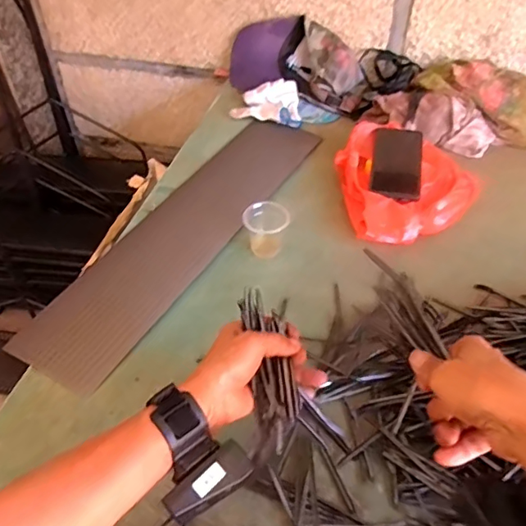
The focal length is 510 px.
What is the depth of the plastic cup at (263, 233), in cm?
72.3
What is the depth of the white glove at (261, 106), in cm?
98.1
